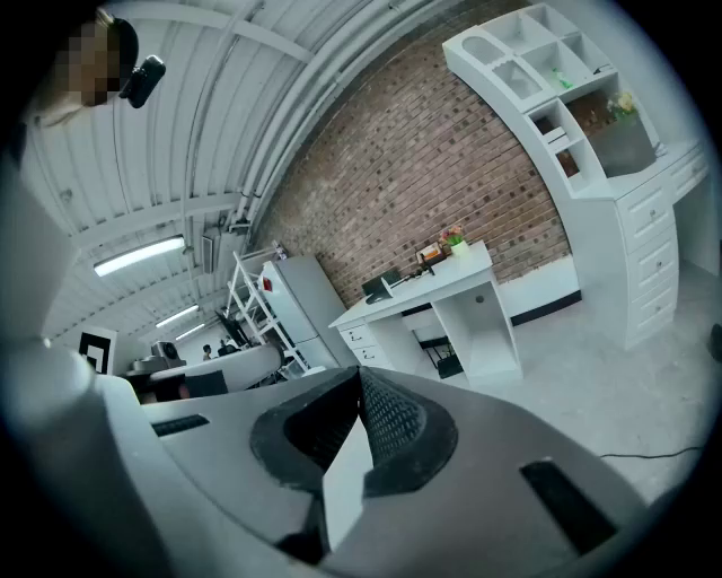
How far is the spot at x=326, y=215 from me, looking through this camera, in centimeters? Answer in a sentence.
The spot at x=326, y=215 has a depth from the camera of 164.2 centimeters.

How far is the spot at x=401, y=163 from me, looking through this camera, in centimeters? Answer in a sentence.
The spot at x=401, y=163 has a depth from the camera of 111.1 centimeters.

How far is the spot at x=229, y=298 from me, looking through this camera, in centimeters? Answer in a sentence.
The spot at x=229, y=298 has a depth from the camera of 258.6 centimeters.

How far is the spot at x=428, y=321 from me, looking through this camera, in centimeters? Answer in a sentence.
The spot at x=428, y=321 has a depth from the camera of 135.7 centimeters.

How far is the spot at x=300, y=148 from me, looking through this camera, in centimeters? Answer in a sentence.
The spot at x=300, y=148 has a depth from the camera of 148.1 centimeters.

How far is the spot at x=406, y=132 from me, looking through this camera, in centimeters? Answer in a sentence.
The spot at x=406, y=132 has a depth from the camera of 98.7 centimeters.

